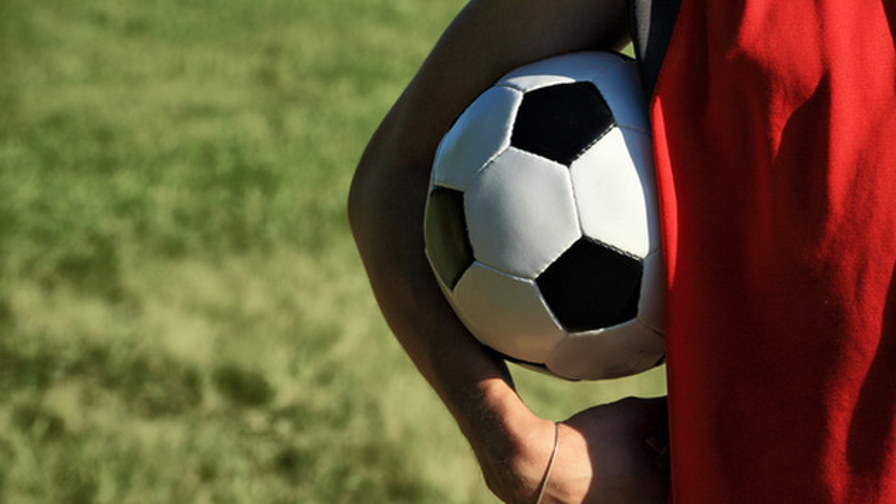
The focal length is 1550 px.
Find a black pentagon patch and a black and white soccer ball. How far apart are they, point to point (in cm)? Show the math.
Black pentagon patch: pixel (561, 121), depth ≈ 106.8 cm
Black and white soccer ball: pixel (553, 219), depth ≈ 103.6 cm
Difference in the image plane ≈ 6.7 cm
Depth difference = 106.8 - 103.6 = 3.2 cm
Distance = √(difference in the image plane² + depth difference²) = √(6.7² + 3.2²) = 7.4 cm
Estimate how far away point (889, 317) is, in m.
0.890
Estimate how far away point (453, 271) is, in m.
1.070
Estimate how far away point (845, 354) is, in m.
0.895
